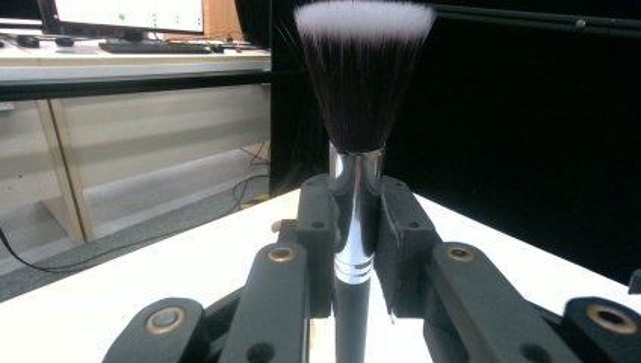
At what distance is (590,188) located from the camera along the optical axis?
960mm

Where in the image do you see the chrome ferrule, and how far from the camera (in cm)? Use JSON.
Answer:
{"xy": [356, 218], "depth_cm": 8.8}

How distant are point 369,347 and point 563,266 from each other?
341mm

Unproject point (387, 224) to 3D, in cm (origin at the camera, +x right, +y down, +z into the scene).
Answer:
(1.7, 1.1, 8.2)

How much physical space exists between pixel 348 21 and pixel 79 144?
1.46 m

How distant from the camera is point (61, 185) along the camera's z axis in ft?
3.94

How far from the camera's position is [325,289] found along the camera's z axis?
79 mm

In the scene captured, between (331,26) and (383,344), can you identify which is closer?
(331,26)

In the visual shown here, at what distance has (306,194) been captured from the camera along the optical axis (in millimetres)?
93

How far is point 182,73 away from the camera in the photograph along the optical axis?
41.14 inches

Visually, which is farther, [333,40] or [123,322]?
[123,322]

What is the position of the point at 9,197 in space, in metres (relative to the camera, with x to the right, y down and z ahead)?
(-1.050, 0.052, 1.098)

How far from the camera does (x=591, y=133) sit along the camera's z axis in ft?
3.02

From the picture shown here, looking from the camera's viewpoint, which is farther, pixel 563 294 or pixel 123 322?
pixel 563 294

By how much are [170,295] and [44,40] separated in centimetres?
147.0

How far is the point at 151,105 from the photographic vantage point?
1.35 meters

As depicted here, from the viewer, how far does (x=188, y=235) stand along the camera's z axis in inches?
18.50

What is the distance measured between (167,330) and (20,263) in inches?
64.35
